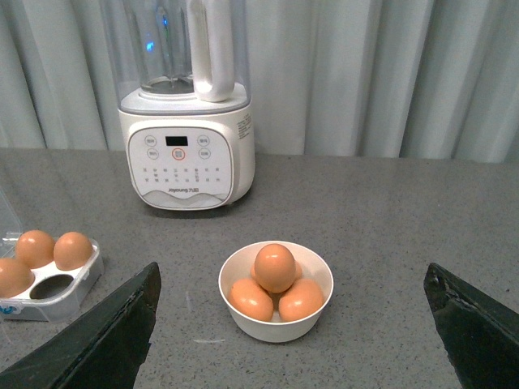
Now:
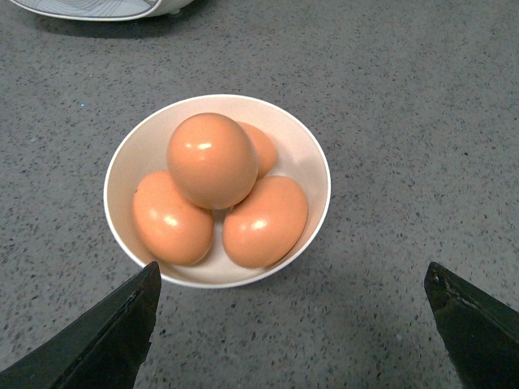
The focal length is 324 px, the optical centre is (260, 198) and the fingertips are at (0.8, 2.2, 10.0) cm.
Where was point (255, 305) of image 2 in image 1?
[300, 354]
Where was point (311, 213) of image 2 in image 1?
[324, 295]
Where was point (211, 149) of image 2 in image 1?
[277, 257]
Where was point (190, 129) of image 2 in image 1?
[267, 249]
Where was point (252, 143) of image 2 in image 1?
[294, 259]
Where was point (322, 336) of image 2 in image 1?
[342, 369]
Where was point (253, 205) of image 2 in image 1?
[294, 290]
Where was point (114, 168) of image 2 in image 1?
[222, 275]
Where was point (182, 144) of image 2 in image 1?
[264, 256]
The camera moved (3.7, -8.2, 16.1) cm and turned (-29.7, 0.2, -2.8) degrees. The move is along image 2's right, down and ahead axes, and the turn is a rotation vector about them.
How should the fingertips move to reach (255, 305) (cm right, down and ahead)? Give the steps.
Same point in image 1: (300, 354)
Lens distortion: small
With the camera's turn undone = (300, 354) rotated by (29.7, -0.2, 2.8) degrees = (292, 177)
Disparity in y = 177 - 305 = -128 px
Pixels from centre = 177 - 198 = -21 px
Depth = (focal length * move down - pixels from centre * move ahead) / disparity = (324 * (-8.2) - (-21) * 16.1) / (-128) = (-2656.8 - (-338.1)) / (-128) = -2318.7 / (-128) = 18.1 cm
Right of the camera = (x - centre x) * depth / focal length = (255 - 260) * 18.1 / 324 = -0.3 cm
Down from the camera = (y - centre y) * depth / focal length = (305 - 198) * 18.1 / 324 = 6.0 cm
From the fingertips = (right, down, depth) - fingertips = (-0.3, 6.0, 18.1) - (0.8, 2.2, 10.0) = (-1.1, 3.8, 8.1) cm
Between the fingers? no
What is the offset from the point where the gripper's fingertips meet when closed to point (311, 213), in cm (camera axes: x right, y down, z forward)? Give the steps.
Same point in image 1: (324, 295)
Lens distortion: small
With the camera's turn undone = (324, 295) rotated by (29.7, -0.2, 2.8) degrees = (321, 126)
Disparity in y = 126 - 213 = -87 px
Pixels from centre = 126 - 198 = -72 px
Depth = (focal length * move down - pixels from centre * move ahead) / disparity = (324 * (-8.2) - (-72) * 16.1) / (-87) = (-2656.8 - (-1159.2)) / (-87) = -1497.6 / (-87) = 17.2 cm
Right of the camera = (x - centre x) * depth / focal length = (311 - 260) * 17.2 / 324 = 2.7 cm
Down from the camera = (y - centre y) * depth / focal length = (213 - 198) * 17.2 / 324 = 0.8 cm
From the fingertips = (right, down, depth) - fingertips = (2.7, 0.8, 17.2) - (0.8, 2.2, 10.0) = (1.9, -1.4, 7.2) cm
Between the fingers? no
